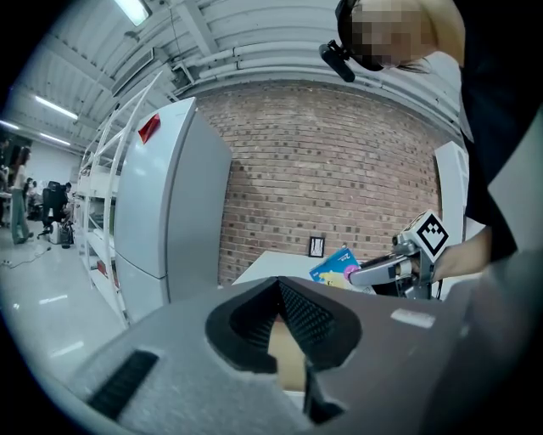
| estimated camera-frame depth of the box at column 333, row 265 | 21.4 cm |
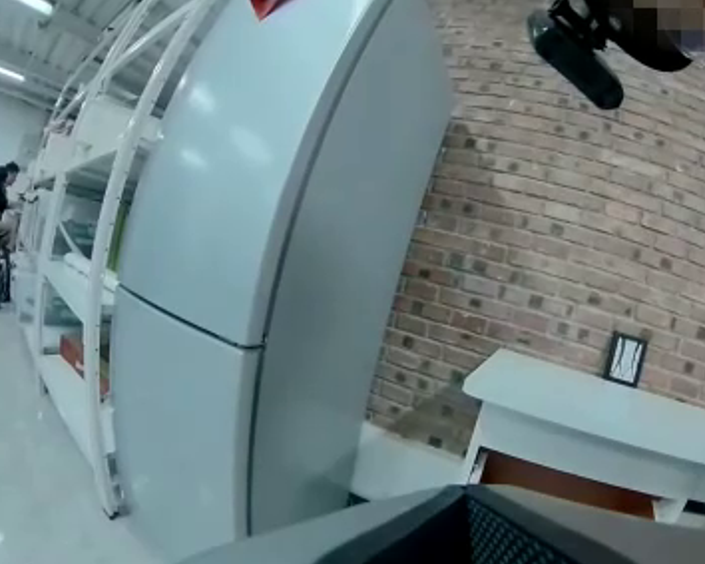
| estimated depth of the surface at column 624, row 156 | 68.3 cm |
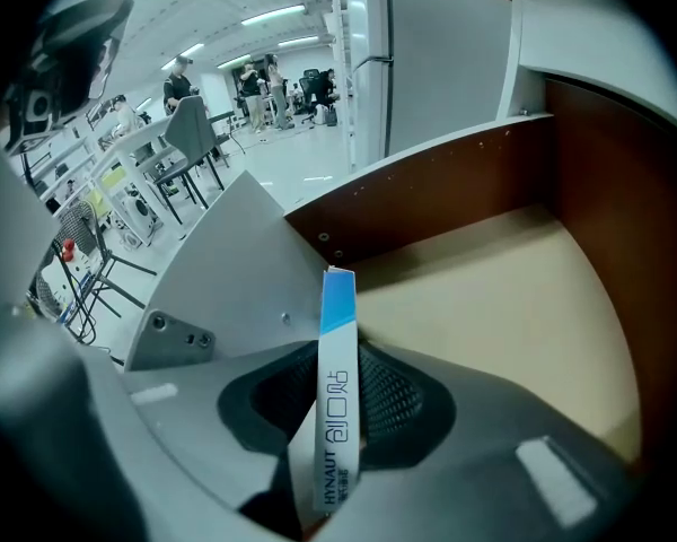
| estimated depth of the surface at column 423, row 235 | 16.3 cm |
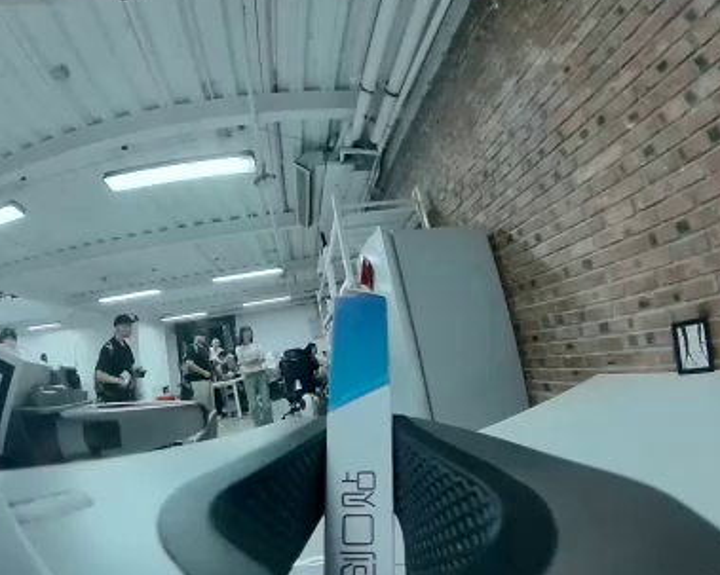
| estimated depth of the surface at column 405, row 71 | 142.4 cm |
